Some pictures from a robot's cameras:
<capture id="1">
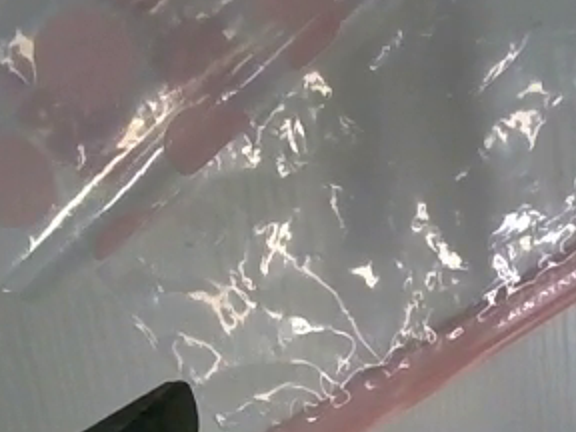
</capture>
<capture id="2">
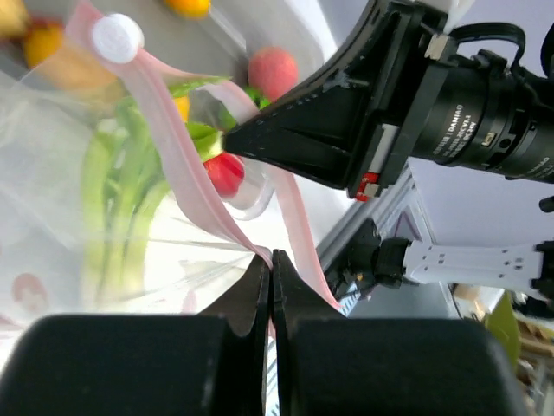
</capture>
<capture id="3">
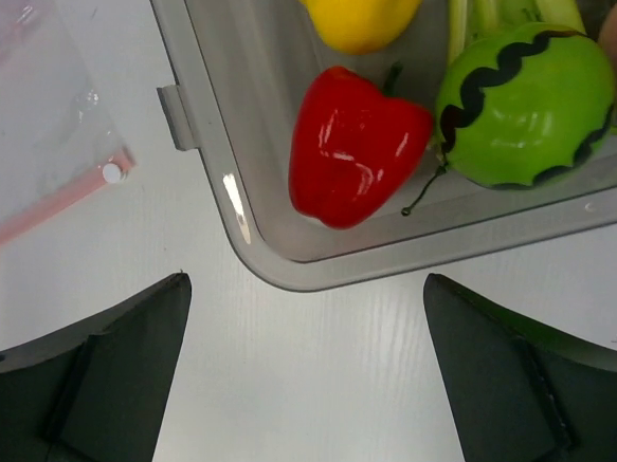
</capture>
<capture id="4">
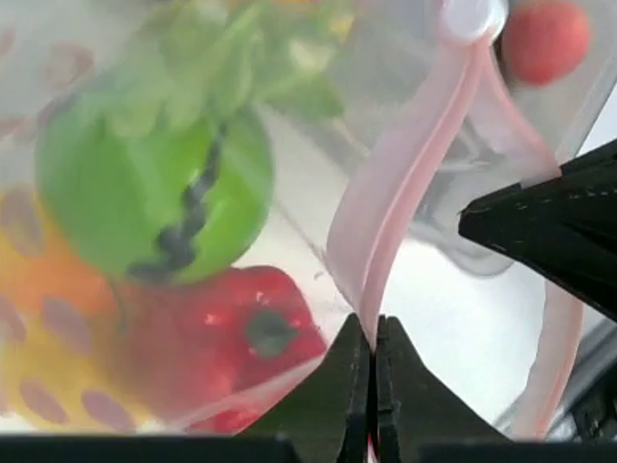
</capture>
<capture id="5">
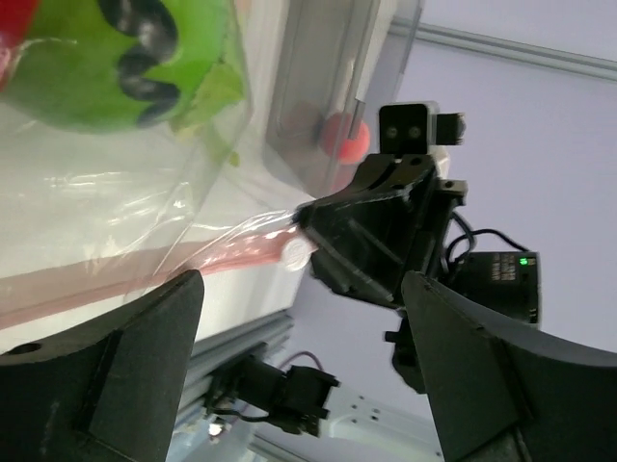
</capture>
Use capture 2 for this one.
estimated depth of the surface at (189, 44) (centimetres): 48.2
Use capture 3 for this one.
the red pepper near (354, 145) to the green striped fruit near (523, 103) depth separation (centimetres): 3.9
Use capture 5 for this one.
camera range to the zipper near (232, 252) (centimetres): 41.1
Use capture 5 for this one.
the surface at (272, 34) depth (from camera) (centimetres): 33.5
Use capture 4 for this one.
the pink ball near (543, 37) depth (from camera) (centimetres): 51.1
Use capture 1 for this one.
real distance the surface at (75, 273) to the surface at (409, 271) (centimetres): 11.1
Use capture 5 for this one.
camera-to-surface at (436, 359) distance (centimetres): 11.7
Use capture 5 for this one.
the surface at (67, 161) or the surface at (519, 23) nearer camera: surface at (67, 161)
